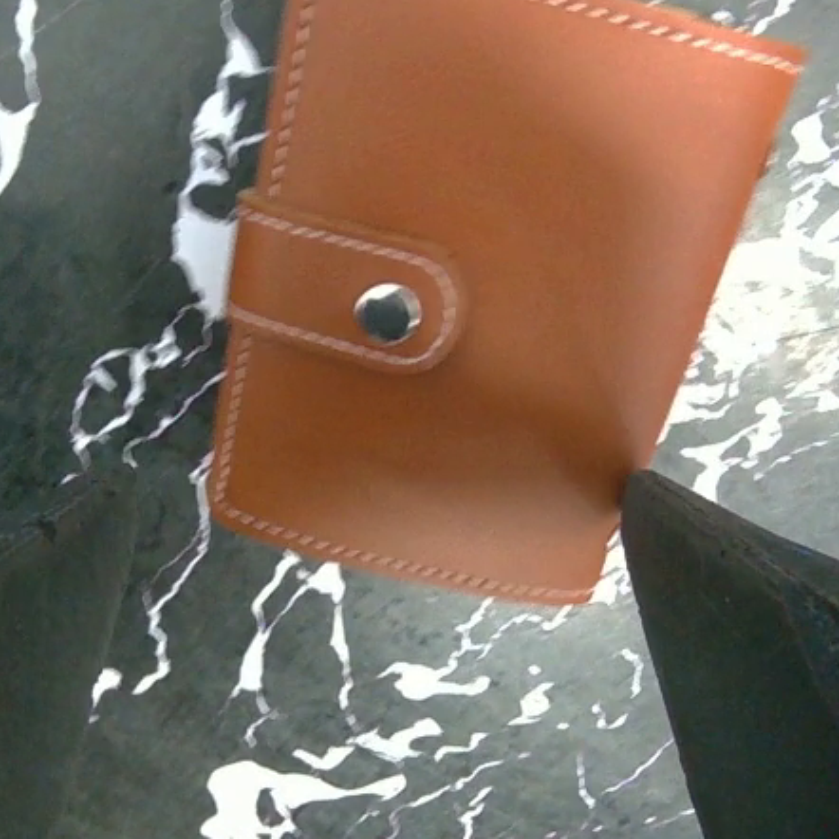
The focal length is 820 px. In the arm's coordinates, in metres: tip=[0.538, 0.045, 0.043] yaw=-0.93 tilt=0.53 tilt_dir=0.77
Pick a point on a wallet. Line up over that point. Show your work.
Wallet: pixel (522, 122)
Going straight down, the gripper lands at: (374, 489)
Error right in the picture ≈ 0.022 m
Error up in the picture ≈ 0.063 m
Picture right, in the arm's axes = (cos(yaw), sin(yaw)) = (cos(-0.93), sin(-0.93)) = (0.598, -0.802)
Picture up, in the arm's axes = (-sin(yaw), cos(yaw)) = (0.802, 0.598)
Move = error right × picture right + error up × picture up = 0.022 × (0.598, -0.802) + 0.063 × (0.802, 0.598) = (0.064, 0.020) m
Goal = tip + move = (0.538, 0.045) + (0.064, 0.020) = (0.602, 0.065) m
Distance to move = √(0.064² + 0.020²) = 0.067 m
Lined up before the move (within 0.02 m)? 0.067 ≥ 0.02, so no
